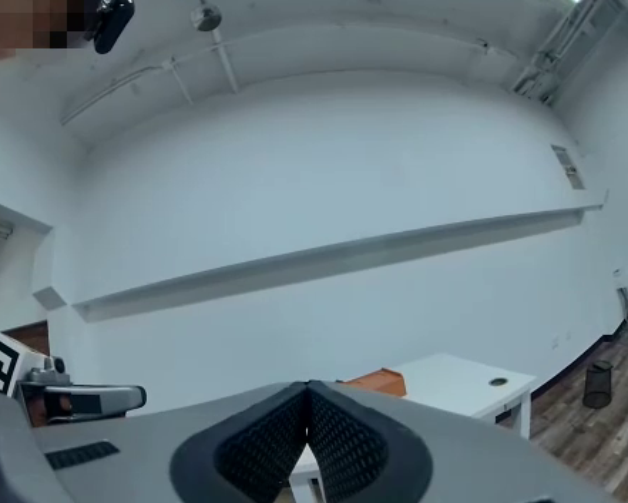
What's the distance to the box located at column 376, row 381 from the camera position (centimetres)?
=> Around 69.6 centimetres.
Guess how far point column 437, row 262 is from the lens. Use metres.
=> Around 1.343 metres.
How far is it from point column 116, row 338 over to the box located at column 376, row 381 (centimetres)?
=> Around 187.0 centimetres.
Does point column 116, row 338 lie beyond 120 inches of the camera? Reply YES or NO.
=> NO.
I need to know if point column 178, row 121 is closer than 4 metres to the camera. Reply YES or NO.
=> YES.
